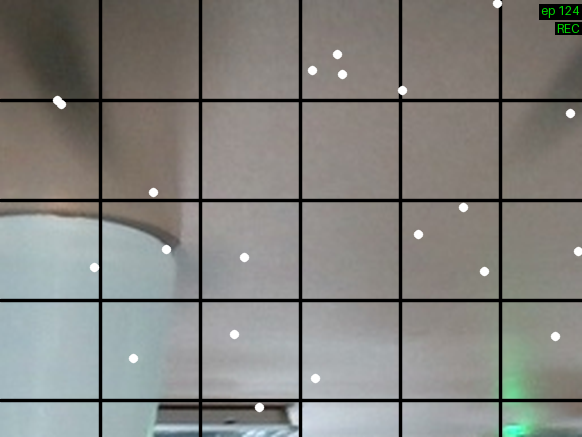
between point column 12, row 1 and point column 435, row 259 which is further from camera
point column 435, row 259
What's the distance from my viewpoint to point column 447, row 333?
0.433 m
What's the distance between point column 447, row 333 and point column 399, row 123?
0.264 m
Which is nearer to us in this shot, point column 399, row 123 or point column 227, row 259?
point column 399, row 123
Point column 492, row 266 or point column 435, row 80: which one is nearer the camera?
point column 435, row 80
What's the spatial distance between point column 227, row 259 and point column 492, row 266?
0.092 m
